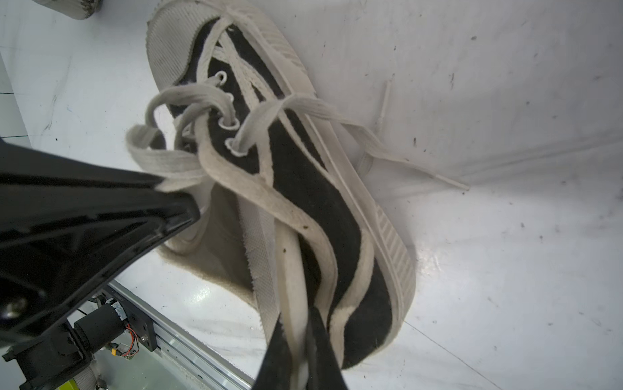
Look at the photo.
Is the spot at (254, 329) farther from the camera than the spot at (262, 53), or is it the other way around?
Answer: spot at (254, 329)
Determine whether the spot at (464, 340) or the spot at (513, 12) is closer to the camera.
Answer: spot at (513, 12)
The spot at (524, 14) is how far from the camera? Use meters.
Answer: 0.103
